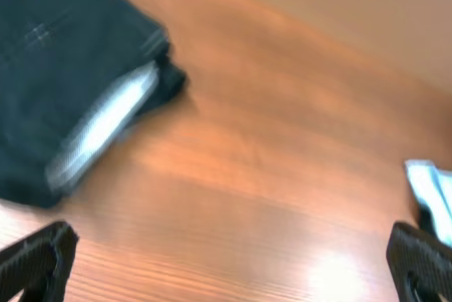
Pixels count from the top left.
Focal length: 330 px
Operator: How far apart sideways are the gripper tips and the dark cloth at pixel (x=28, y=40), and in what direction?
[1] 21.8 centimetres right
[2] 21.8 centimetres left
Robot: 2
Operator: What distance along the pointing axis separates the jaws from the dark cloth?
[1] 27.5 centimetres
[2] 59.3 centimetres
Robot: 1
